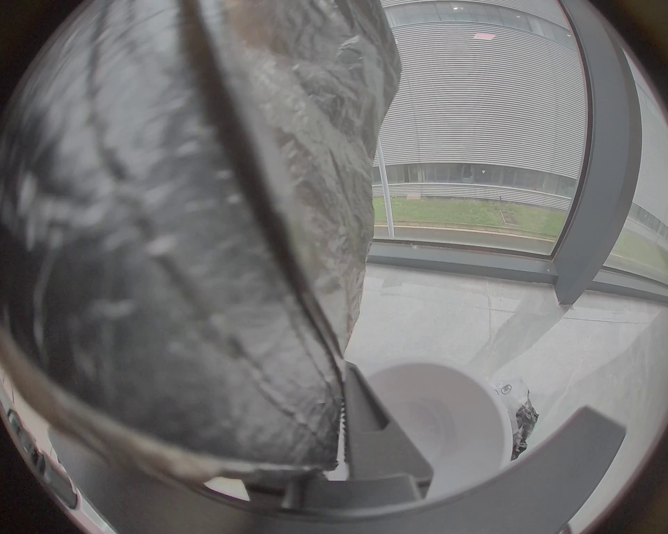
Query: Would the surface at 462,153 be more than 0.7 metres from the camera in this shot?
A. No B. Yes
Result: A
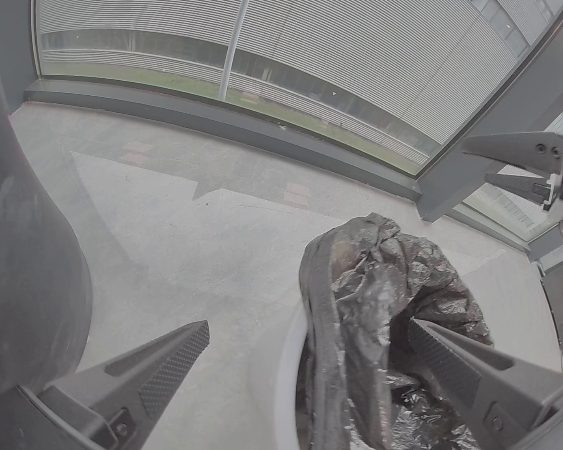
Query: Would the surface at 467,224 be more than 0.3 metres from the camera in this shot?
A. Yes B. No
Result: A
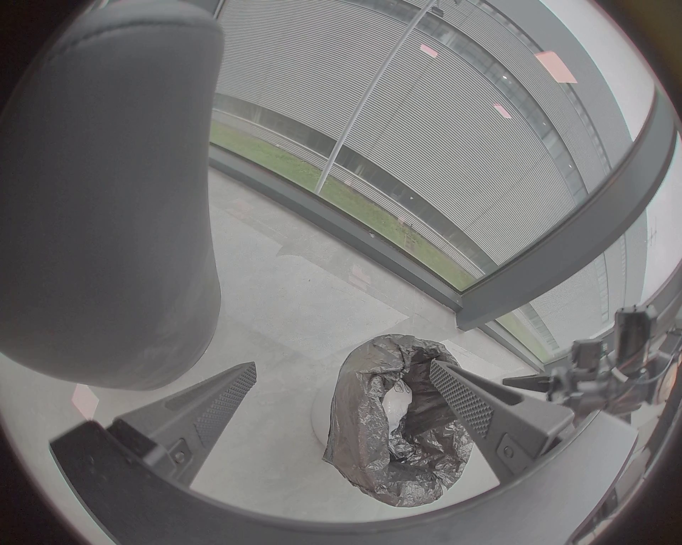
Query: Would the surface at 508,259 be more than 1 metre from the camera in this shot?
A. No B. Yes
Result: A
